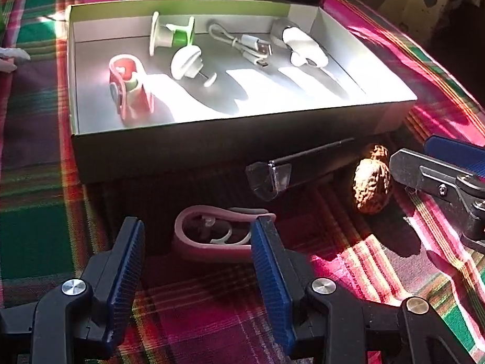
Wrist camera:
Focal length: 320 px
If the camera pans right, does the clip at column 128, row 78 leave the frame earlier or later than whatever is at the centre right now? Earlier
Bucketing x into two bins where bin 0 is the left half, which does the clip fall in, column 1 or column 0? Column 0
